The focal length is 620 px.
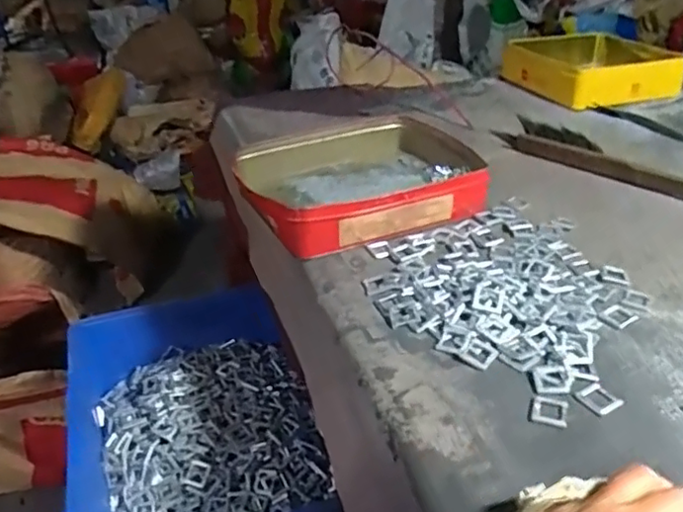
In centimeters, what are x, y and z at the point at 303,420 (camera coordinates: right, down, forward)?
(-4.4, 19.3, 72.9)

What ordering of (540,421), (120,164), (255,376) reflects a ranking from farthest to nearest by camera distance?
1. (120,164)
2. (255,376)
3. (540,421)

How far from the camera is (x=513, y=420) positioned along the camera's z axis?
17.06 inches

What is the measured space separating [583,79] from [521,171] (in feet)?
0.909

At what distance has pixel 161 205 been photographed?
2228 millimetres

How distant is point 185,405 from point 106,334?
171 mm

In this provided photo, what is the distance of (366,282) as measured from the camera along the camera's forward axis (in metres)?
0.589

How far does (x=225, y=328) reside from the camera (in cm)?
86.6

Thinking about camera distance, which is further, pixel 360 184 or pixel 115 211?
pixel 115 211

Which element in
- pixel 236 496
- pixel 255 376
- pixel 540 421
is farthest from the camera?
pixel 255 376

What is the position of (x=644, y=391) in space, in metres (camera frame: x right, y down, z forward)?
(0.231, 0.103, 0.459)

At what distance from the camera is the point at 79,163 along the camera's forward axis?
6.899 ft

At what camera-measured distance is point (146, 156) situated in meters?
2.543

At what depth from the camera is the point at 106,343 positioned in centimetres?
83.2

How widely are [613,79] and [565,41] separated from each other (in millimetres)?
266

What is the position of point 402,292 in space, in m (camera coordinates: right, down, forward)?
(0.057, 0.034, 0.574)

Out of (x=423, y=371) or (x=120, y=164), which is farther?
(x=120, y=164)

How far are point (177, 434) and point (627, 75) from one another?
903 millimetres

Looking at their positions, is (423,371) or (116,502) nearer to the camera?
(423,371)

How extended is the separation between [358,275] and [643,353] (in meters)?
0.263

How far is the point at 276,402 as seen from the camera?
740 mm

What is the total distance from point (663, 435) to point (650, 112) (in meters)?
0.758

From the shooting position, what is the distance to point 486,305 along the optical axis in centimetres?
53.6
